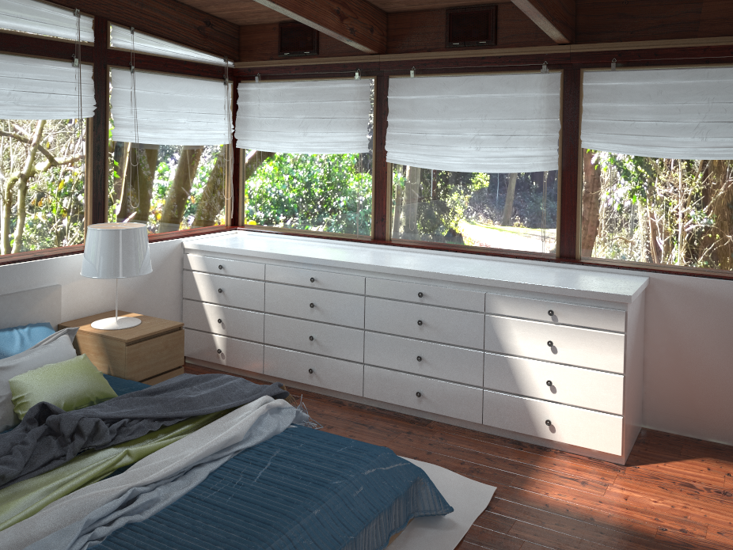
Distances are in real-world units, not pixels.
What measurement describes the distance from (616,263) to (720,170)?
80 centimetres

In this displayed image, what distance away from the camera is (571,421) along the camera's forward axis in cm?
379

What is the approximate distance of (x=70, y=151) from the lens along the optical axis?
4312mm

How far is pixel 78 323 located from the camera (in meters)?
4.27

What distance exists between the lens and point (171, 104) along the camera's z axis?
4.92 metres

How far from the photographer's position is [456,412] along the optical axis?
4131 millimetres

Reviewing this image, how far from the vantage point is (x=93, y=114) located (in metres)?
4.35

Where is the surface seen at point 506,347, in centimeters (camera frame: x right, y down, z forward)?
(77, 39, 391)

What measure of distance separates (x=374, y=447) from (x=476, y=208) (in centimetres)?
199

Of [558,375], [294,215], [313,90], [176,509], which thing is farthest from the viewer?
[294,215]

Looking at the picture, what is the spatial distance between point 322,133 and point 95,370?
7.62ft

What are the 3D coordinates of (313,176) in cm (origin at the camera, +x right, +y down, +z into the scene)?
(-41, -75, 526)

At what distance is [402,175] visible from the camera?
4.86 metres

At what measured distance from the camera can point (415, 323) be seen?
13.7 feet

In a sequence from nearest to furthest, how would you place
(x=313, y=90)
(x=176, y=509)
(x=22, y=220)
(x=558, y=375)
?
(x=176, y=509), (x=558, y=375), (x=22, y=220), (x=313, y=90)

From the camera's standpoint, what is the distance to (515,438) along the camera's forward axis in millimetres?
4002

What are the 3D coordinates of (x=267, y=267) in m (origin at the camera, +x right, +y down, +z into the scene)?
(-0.66, -0.06, 4.69)

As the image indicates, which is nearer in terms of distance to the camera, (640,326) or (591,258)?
(640,326)

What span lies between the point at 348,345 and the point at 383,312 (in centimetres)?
34

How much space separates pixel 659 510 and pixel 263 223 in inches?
136

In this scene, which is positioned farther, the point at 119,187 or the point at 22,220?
the point at 119,187

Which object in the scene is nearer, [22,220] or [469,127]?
[22,220]

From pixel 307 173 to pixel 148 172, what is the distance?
1.16 m
